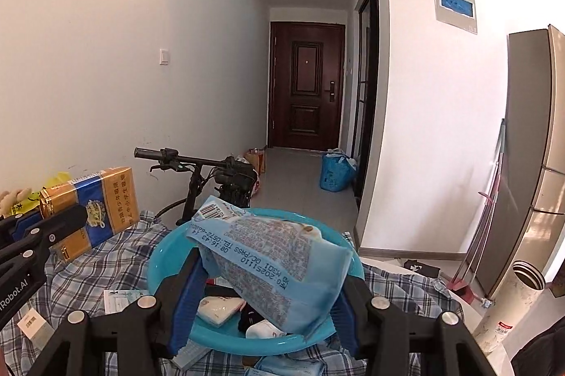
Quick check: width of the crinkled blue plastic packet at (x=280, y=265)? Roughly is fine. Approximately 36 mm.
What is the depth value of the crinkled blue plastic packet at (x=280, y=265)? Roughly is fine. Approximately 89 mm.
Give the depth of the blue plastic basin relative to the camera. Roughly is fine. Approximately 400 mm.
